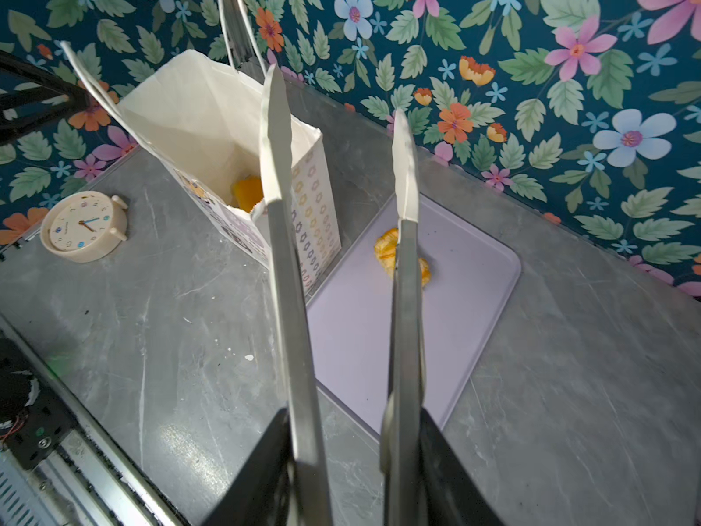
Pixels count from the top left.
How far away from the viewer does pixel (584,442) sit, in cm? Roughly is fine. 43 centimetres.
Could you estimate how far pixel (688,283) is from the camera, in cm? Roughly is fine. 53 centimetres.
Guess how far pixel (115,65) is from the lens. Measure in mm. 592 millimetres.
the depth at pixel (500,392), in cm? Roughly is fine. 46 centimetres.
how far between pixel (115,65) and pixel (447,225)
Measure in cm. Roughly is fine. 74 centimetres.
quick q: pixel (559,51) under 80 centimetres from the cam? Yes.
